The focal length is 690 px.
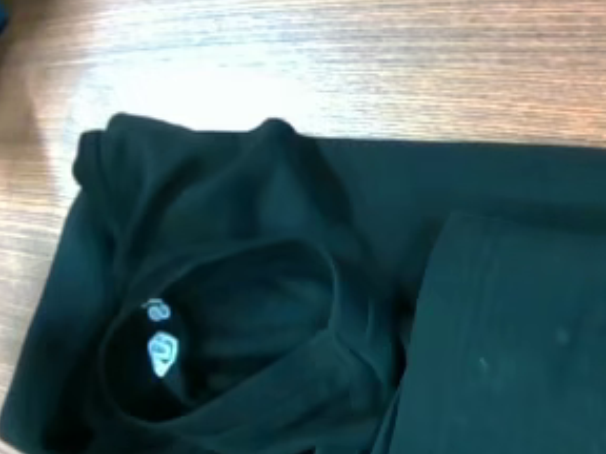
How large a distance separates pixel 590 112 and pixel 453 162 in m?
0.056

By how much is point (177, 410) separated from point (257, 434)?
0.041 metres

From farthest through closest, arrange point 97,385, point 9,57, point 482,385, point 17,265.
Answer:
point 9,57 → point 17,265 → point 97,385 → point 482,385

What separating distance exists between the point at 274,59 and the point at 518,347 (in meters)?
0.187

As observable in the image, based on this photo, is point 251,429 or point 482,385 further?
point 251,429

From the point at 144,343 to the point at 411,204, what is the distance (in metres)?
0.131

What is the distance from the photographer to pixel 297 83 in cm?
33.4

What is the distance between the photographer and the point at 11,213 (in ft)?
1.360

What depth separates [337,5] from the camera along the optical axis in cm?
33.3

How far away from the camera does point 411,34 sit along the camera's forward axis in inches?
12.19

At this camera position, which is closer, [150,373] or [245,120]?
[150,373]

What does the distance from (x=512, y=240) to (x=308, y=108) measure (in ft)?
0.406

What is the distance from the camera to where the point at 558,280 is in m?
0.238

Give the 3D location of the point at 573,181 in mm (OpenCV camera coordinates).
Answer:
(103, -17, 260)

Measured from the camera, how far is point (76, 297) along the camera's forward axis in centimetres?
33.9

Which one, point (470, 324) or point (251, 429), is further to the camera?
point (251, 429)

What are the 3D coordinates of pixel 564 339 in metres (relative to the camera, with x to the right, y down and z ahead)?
(0.090, 0.039, 0.232)

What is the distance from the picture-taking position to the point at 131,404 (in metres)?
0.291

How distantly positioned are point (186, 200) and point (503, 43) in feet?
0.511

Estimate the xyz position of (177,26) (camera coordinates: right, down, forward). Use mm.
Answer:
(-69, -111, 381)

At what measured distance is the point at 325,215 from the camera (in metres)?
0.295

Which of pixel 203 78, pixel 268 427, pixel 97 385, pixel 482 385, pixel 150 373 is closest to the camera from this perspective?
pixel 482 385

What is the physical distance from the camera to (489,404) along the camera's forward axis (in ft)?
0.781
